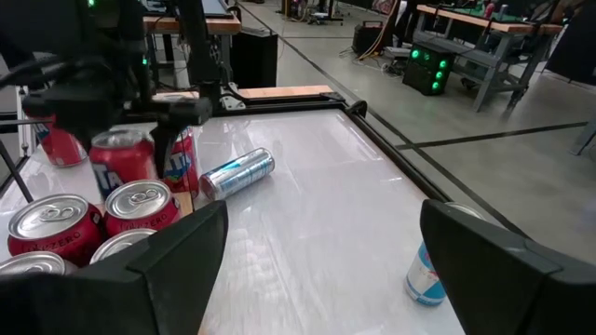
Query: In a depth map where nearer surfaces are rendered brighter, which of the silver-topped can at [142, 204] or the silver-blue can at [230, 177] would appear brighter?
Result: The silver-topped can.
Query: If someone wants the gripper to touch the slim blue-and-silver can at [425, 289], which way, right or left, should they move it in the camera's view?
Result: Right.
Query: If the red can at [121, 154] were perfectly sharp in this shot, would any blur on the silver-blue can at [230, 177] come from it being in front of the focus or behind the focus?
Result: Behind the focus.
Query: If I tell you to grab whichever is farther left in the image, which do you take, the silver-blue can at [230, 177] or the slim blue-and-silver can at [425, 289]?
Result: The silver-blue can.
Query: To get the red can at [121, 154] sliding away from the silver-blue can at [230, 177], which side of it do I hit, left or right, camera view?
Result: Right.
